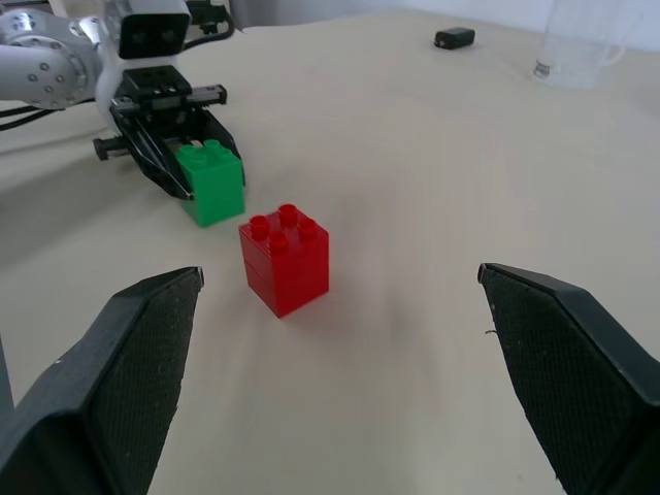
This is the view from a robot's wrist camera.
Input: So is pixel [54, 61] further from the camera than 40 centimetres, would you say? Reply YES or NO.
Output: NO.
